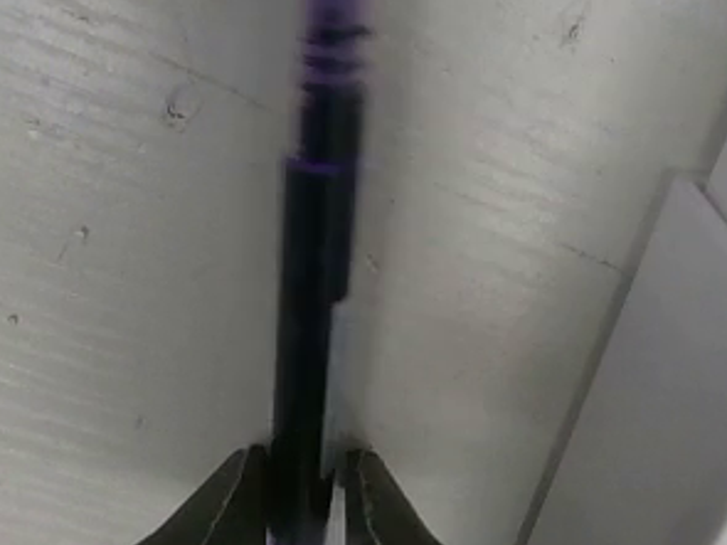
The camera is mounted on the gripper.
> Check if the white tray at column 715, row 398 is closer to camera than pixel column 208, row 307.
yes
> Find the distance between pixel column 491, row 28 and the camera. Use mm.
Approximately 114 mm.
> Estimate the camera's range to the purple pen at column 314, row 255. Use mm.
Close to 122 mm.
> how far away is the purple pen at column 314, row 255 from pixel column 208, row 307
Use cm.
About 1.8 cm apart.
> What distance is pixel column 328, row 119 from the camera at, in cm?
I'd estimate 11.4 cm.
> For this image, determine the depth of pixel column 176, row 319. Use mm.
Pixel column 176, row 319 sits about 132 mm away.
